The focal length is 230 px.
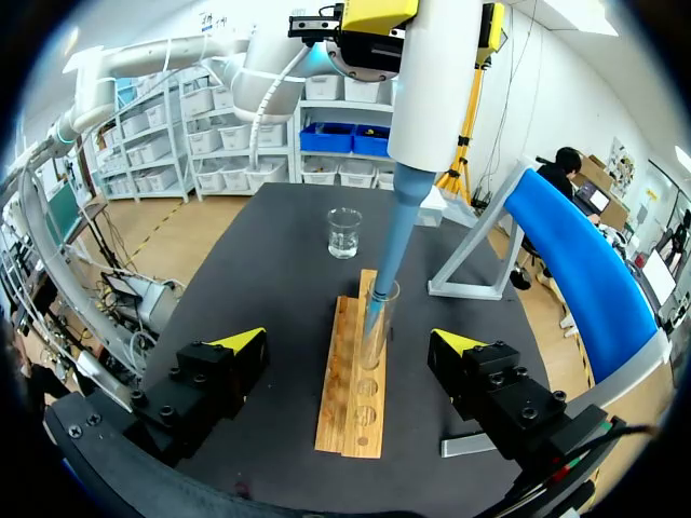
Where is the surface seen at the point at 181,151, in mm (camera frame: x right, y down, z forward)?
(-1893, -1128, 1865)

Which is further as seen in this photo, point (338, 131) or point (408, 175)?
point (338, 131)

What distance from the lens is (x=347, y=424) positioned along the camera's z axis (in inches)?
6.52

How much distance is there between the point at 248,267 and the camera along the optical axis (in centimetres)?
42.4

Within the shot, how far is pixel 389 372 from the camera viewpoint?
11.26 inches

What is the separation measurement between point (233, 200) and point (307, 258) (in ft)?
6.748

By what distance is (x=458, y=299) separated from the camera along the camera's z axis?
0.390 metres

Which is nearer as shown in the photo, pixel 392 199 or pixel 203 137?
pixel 392 199

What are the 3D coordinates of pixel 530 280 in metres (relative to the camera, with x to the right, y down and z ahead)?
(1.521, 0.239, 1.467)

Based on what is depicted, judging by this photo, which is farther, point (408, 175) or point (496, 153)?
point (496, 153)

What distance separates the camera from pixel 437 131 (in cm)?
6.3

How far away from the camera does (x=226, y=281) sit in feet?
1.281

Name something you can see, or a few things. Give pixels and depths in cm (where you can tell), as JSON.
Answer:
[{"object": "beaker", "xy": [342, 232]}, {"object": "tube", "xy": [378, 324], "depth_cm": 15.5}]

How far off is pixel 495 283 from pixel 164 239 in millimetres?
2364

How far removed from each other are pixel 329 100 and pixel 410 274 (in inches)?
63.39

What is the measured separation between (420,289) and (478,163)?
233.0 centimetres

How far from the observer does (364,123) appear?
2.025 meters

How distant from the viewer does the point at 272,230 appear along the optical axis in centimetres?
51.6
